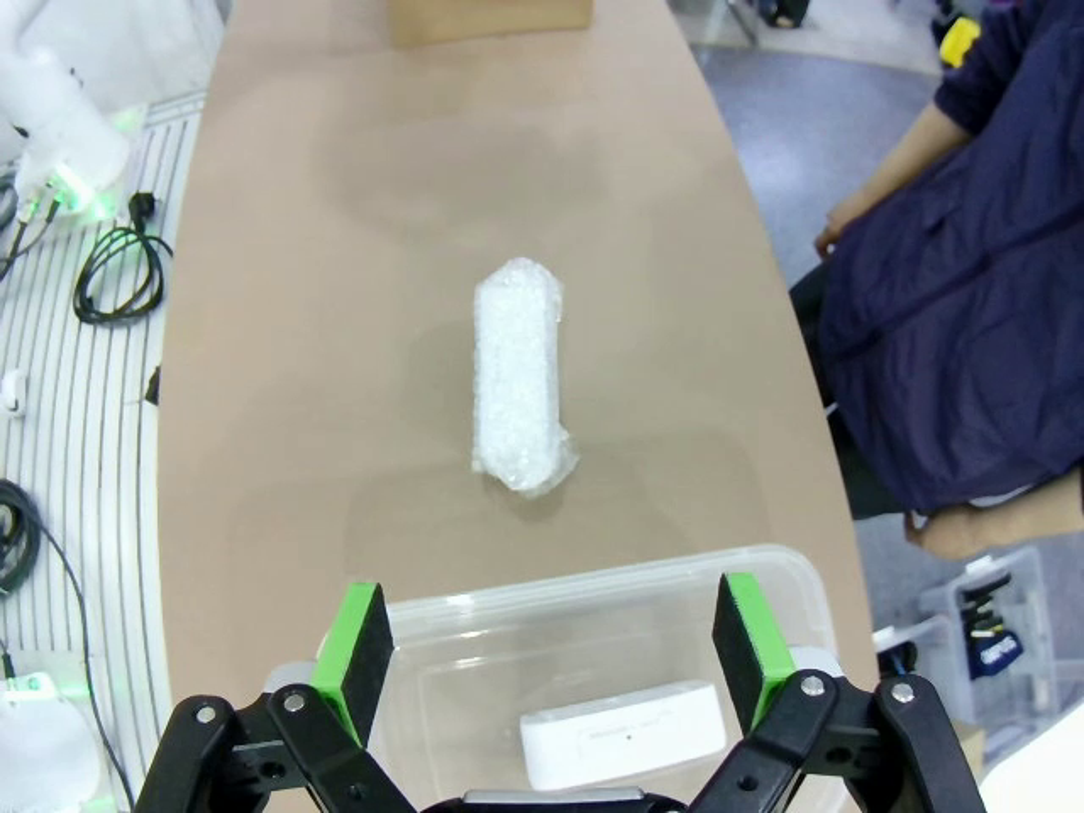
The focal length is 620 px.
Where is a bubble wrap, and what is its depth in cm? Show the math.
Position in the image: (520, 439)
Edge pixels: (475, 377), (558, 377)
Span in the image = 558 - 475 = 83 px
Physical span ≈ 5.8 cm
Distance from the camera = focal length × physical span / span in the image = 620 × 5.8 / 83 = 43.3 cm
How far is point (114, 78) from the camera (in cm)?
146.3
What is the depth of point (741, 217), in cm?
57.6
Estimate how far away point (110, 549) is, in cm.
57.8
